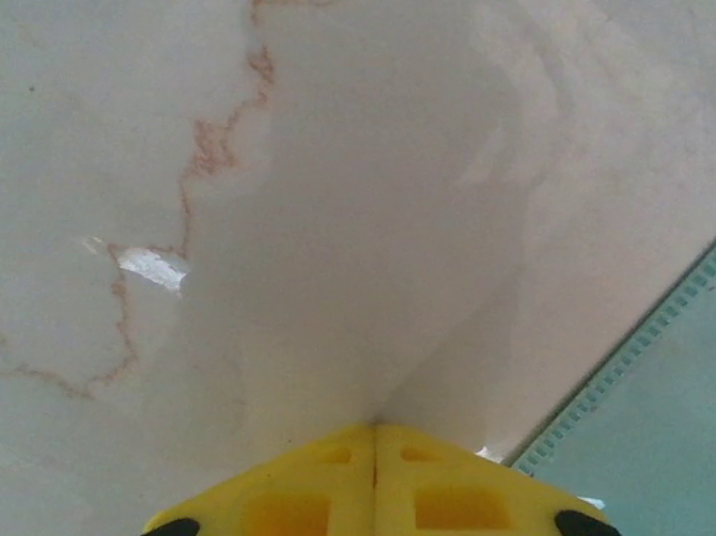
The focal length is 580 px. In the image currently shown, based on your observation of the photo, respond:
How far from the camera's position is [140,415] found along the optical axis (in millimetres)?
91

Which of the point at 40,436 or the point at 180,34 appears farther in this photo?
the point at 40,436

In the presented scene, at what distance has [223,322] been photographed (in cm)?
8.5

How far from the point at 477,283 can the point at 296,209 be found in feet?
0.092

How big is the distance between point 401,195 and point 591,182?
0.086ft

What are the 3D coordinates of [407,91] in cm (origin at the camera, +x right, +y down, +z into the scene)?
(0.6, -2.3, 7.3)

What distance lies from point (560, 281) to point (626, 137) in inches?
0.87

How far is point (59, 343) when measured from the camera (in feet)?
0.282

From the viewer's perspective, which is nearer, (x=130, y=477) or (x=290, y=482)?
(x=290, y=482)

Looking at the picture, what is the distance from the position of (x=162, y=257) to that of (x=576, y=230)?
5.9 cm

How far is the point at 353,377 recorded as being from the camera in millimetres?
89

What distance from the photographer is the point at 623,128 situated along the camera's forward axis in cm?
7.5

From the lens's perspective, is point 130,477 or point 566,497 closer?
point 566,497

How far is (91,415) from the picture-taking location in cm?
9.0

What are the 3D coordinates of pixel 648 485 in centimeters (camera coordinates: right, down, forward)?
(4.9, 3.7, 9.6)

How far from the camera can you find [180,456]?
9.3cm

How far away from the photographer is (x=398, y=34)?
0.232ft

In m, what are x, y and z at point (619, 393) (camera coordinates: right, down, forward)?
(0.041, 0.020, 0.090)

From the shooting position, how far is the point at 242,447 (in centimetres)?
9.3
